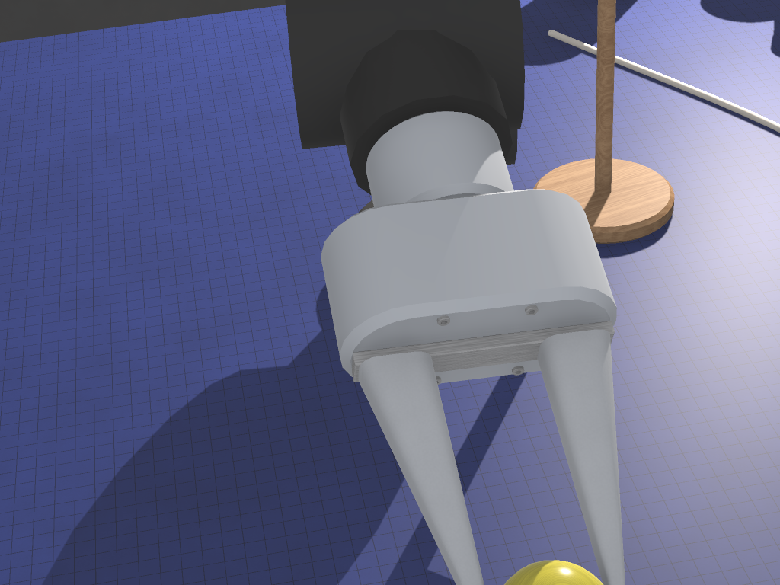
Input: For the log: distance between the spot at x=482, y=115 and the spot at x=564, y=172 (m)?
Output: The segment joining the spot at x=482, y=115 and the spot at x=564, y=172 has a length of 0.473 m.
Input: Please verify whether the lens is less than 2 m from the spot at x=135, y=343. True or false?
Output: true
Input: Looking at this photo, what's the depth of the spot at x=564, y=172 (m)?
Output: The estimated depth of the spot at x=564, y=172 from the camera is 1.064 m.
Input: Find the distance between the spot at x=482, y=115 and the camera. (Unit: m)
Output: Relative to the camera, the spot at x=482, y=115 sits at a depth of 0.600 m.
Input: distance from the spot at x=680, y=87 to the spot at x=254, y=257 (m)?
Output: The distance from the spot at x=680, y=87 to the spot at x=254, y=257 is 0.402 m.
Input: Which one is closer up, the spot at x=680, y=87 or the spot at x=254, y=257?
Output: Between the spot at x=680, y=87 and the spot at x=254, y=257, the lens is nearest to the spot at x=254, y=257.
